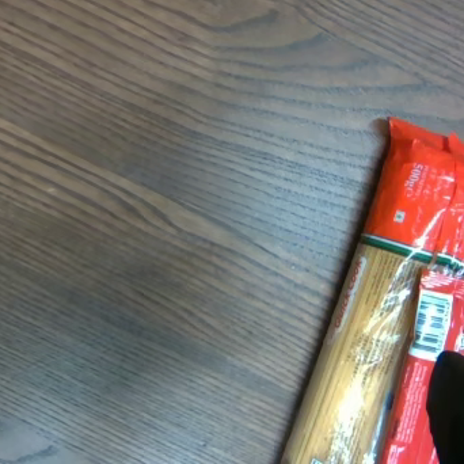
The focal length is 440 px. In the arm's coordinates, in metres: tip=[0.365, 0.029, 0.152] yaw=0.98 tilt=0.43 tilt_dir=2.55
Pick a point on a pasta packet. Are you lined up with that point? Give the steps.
Pasta packet: pixel (451, 224)
Where the gripper would land: (188, 273)
Gap right in the picture: about 0.129 m
Gap up in the picture: about 0.031 m
Picture right, in the arm's axes = (cos(yaw), sin(yaw)) = (cos(0.98), sin(0.98)) = (0.557, 0.830)
Picture up, in the arm's axes = (-sin(yaw), cos(yaw)) = (-0.830, 0.557)
Move = gap right * picture right + gap up * picture up = 0.129 * (0.557, 0.830) + 0.031 * (-0.830, 0.557) = (0.046, 0.124) m
Goal = tip + move = (0.365, 0.029) + (0.046, 0.124) = (0.411, 0.153) m
Length of the move = sqrt(0.046^2 + 0.124^2) = 0.132 m
Lined up (within 0.02 m)? 0.132 >= 0.02, so no
